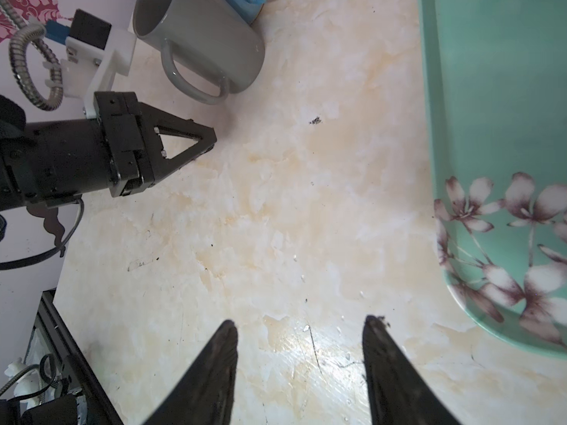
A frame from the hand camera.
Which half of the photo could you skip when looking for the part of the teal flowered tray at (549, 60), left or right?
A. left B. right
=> A. left
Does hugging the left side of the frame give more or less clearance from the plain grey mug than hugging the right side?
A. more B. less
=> B. less
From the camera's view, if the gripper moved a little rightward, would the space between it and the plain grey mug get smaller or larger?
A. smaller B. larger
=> B. larger
